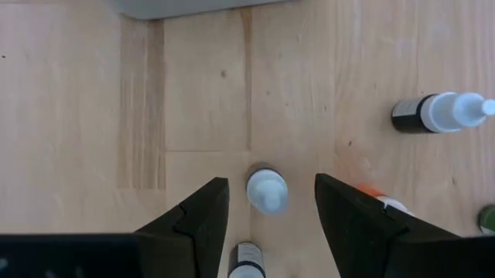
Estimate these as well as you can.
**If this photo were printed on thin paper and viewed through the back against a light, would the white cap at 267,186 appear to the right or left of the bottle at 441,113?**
right

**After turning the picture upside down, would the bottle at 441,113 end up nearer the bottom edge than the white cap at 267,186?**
yes

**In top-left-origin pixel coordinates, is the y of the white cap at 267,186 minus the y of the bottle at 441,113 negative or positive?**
positive

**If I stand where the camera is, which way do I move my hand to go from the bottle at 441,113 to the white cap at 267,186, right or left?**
left

